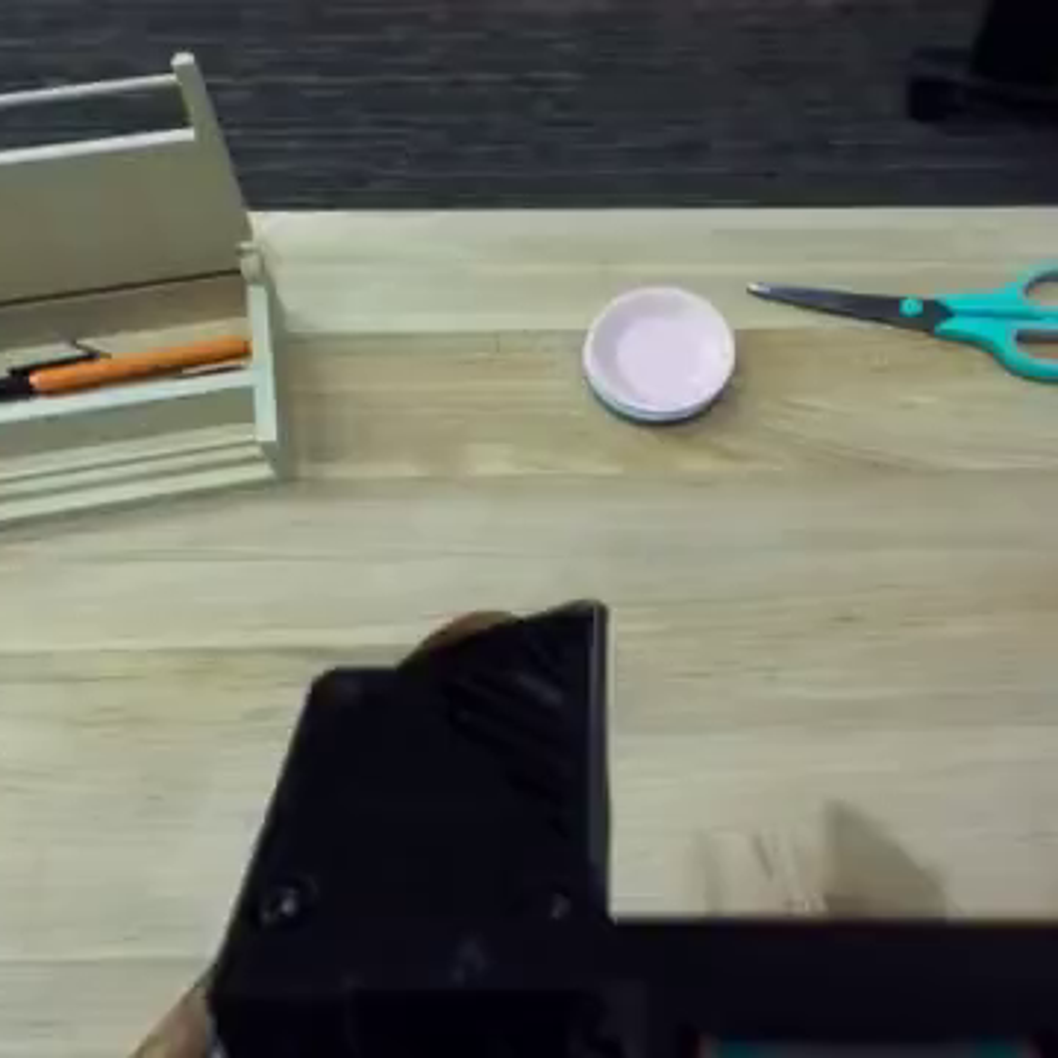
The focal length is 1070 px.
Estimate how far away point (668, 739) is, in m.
0.499
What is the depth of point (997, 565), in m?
0.539
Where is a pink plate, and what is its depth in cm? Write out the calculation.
Position in the image: (659, 342)
Edge pixels: (583, 355), (733, 355)
Size in pixels = 733 - 583 = 150 px
True size ≈ 8.0 cm
Depth = focal length × true size / size in pixels = 1070 × 8.0 / 150 = 57.1 cm
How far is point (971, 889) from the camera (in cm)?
47.0
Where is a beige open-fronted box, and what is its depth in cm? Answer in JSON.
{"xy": [33, 248], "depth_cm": 52.6}
